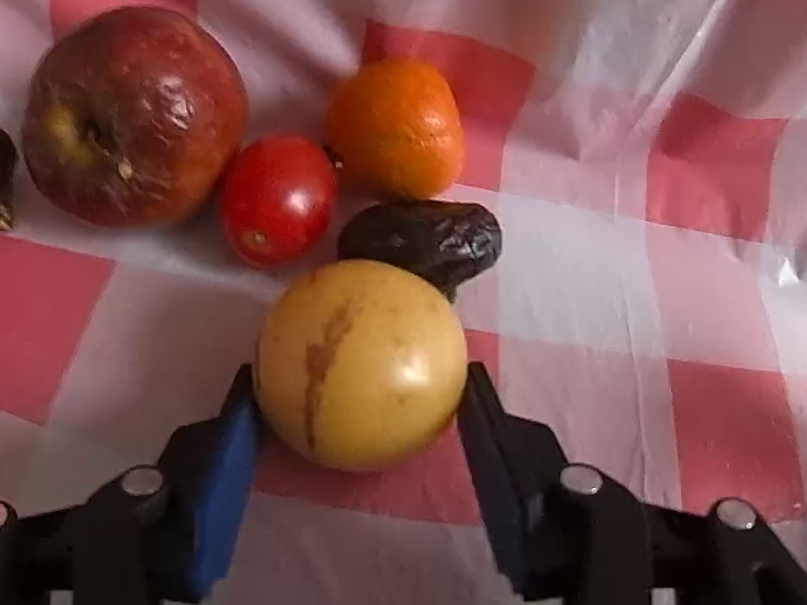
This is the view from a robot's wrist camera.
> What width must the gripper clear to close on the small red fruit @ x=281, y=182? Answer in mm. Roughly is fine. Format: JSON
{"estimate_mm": 31}
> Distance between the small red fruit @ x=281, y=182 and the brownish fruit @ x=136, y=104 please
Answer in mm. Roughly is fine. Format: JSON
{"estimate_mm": 43}
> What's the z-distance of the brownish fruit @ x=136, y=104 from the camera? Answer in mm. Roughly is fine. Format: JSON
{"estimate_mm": 119}
